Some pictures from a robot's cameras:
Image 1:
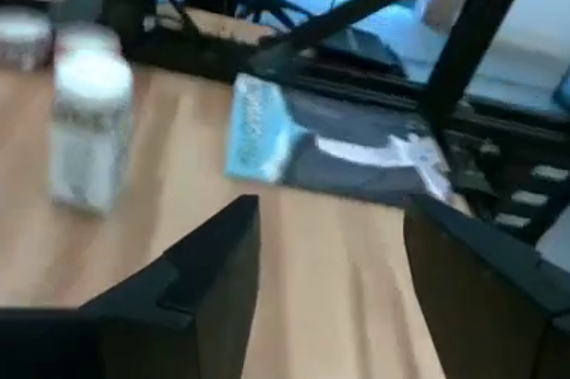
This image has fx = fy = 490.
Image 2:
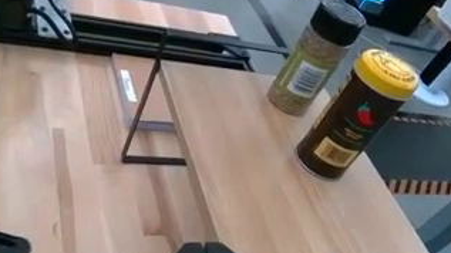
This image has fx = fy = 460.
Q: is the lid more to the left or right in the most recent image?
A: right
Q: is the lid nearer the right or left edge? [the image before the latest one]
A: left
